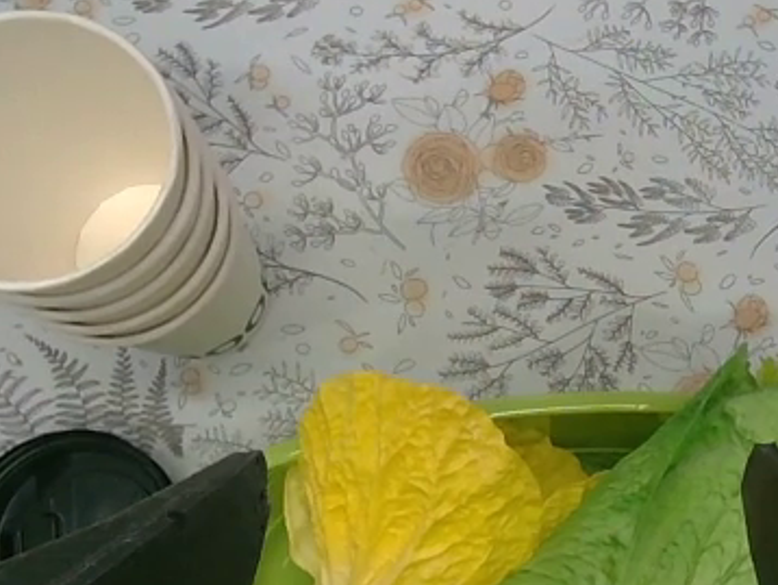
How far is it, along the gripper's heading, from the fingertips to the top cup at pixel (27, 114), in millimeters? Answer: Around 166 millimeters.
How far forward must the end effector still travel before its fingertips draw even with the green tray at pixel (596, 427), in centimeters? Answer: Around 13 centimeters.
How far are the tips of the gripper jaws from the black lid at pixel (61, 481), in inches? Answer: Around 12 inches.
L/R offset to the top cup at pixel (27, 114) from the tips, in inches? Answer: Left by 6 inches.
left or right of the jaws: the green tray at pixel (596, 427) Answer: Right.
